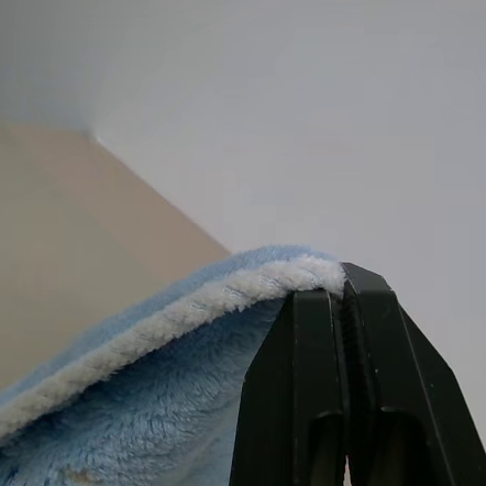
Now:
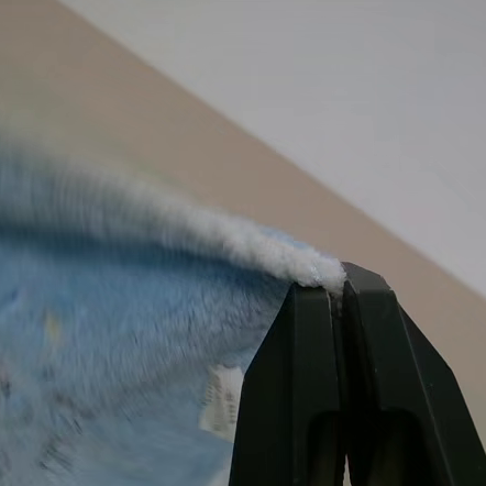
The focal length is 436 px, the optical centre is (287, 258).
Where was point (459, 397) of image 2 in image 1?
on the gripper
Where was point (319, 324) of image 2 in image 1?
on the gripper
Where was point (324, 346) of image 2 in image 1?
on the gripper
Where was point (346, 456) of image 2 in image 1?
on the gripper
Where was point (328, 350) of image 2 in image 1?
on the gripper
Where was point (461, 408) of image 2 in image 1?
on the gripper
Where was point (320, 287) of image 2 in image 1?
on the gripper
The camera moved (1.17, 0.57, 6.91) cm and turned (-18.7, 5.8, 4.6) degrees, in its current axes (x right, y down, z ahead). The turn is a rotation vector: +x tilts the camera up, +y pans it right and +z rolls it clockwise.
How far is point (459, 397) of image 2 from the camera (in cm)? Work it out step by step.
Match in image 1: it moves with the camera, so can't triangulate
Depth: about 6.5 cm
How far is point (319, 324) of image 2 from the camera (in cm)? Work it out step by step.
Match in image 1: it moves with the camera, so can't triangulate
Depth: about 7.1 cm
